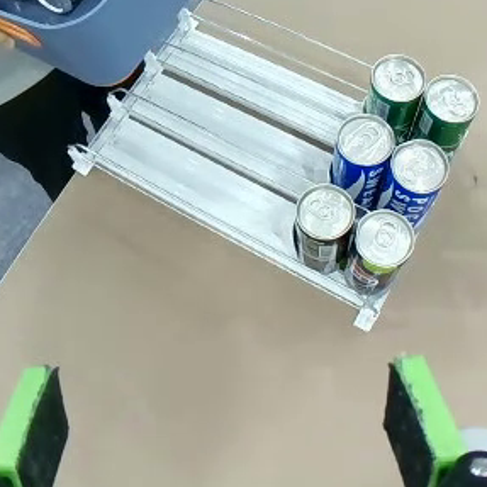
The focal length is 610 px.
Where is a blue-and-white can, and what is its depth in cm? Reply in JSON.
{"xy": [365, 139], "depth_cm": 52.5}
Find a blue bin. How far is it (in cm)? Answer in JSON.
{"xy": [116, 26], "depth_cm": 46.3}
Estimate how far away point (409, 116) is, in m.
0.57
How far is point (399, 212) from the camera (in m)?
0.51
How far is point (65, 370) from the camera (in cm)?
61.0
